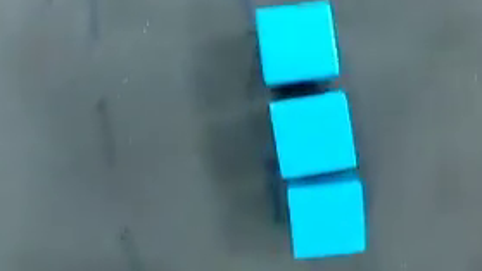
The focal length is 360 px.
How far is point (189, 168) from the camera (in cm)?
17.4
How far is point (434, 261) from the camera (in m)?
0.176
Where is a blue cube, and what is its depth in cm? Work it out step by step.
Position in the image: (298, 47)
Edge pixels: (260, 48), (334, 38)
Size in the image = sqrt((334 - 260)^2 + (48 - 38)^2) = 75 px
True size ≈ 2.9 cm
Depth = focal length * true size / size in the image = 360 * 2.9 / 75 = 13.9 cm
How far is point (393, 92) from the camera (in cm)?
16.7
